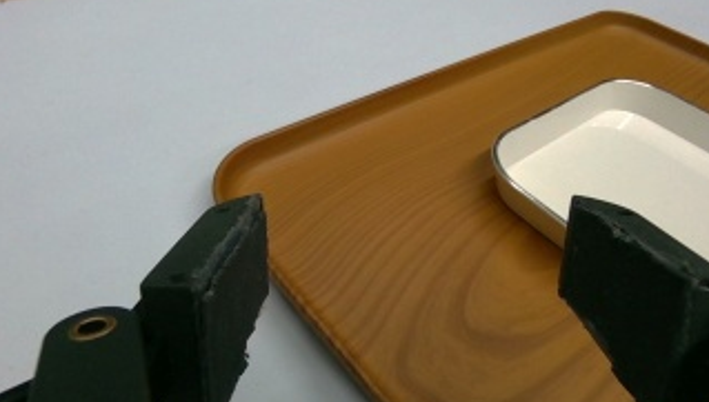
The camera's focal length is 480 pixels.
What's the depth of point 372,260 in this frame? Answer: around 19.6 centimeters
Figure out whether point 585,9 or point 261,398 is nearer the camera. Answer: point 261,398
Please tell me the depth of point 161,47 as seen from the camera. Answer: around 30.7 centimeters
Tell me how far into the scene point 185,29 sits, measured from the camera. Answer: around 32.5 centimeters
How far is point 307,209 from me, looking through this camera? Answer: around 21.3 centimeters
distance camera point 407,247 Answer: around 20.2 centimeters
